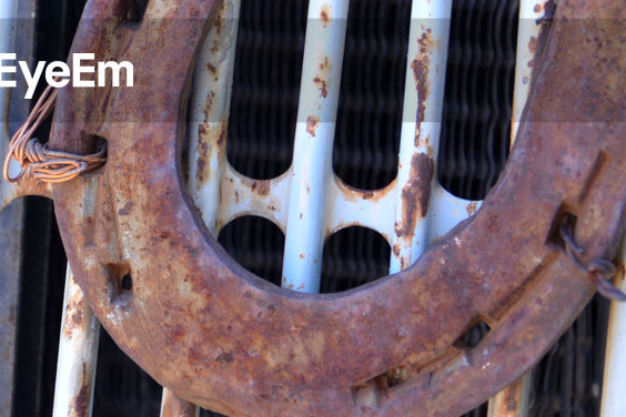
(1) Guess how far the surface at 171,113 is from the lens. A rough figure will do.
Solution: 33 cm.
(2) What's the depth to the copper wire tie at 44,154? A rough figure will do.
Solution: 33 cm.
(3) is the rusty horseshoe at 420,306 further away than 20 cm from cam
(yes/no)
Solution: Yes.
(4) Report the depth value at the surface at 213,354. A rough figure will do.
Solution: 33 cm.
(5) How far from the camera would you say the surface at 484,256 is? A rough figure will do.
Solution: 32 cm.
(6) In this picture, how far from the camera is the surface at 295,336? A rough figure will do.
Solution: 32 cm.
